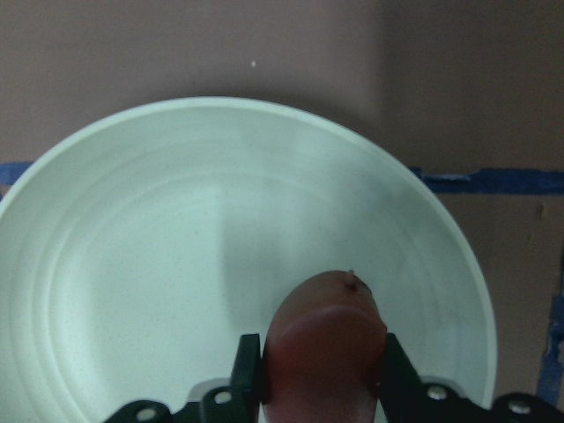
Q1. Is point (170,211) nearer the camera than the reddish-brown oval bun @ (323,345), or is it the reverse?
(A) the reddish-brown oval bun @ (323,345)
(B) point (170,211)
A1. A

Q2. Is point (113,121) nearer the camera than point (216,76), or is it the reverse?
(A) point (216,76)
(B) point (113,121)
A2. B

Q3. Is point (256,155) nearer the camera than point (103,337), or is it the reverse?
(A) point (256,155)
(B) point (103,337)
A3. A

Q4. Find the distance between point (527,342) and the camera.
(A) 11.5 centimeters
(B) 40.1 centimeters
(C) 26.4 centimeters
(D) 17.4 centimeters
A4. D

